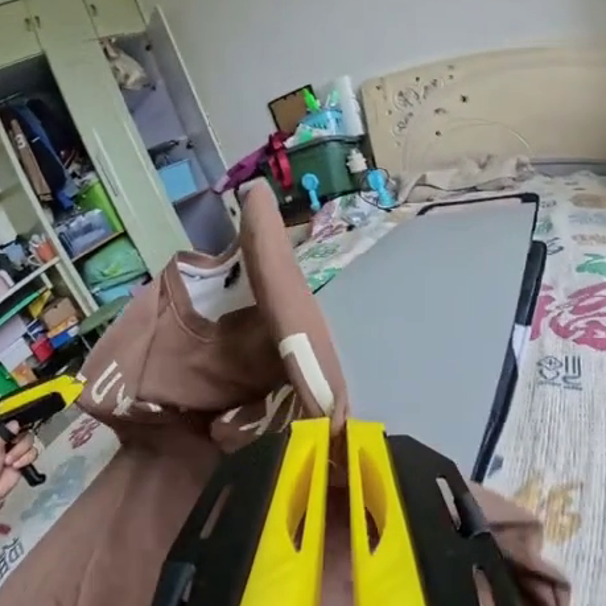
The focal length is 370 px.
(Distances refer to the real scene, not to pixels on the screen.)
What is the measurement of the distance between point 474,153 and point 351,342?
263.0 centimetres

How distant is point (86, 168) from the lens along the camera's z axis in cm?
389.6

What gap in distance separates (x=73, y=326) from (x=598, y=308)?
420.6 cm

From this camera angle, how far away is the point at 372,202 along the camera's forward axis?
9.007ft

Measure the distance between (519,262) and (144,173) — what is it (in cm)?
410.9

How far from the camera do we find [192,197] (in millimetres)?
4708

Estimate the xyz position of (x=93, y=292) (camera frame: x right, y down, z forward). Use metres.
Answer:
(-2.275, -0.250, 3.853)

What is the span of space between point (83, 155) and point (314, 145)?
2.67 meters

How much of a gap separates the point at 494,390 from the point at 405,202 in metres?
2.24

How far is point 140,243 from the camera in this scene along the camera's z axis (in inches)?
159.64

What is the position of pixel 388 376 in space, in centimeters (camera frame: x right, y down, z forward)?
(17.5, 14.6, 74.1)

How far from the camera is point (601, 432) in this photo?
44.2 cm

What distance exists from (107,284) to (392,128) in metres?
3.21

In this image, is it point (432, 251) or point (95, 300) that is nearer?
point (432, 251)

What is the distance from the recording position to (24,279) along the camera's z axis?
323.2 cm

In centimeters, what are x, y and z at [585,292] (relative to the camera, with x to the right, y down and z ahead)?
(73.0, -8.4, 83.1)

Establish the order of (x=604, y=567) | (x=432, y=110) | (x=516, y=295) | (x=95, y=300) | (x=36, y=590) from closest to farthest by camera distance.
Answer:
(x=604, y=567)
(x=36, y=590)
(x=516, y=295)
(x=432, y=110)
(x=95, y=300)

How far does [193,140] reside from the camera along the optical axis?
449.6cm

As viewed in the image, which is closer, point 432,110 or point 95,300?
point 432,110

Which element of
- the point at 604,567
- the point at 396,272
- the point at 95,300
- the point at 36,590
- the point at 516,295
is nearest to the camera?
the point at 604,567

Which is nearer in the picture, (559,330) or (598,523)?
(598,523)

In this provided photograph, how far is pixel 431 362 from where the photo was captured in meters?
0.74

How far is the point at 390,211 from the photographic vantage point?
97.61 inches
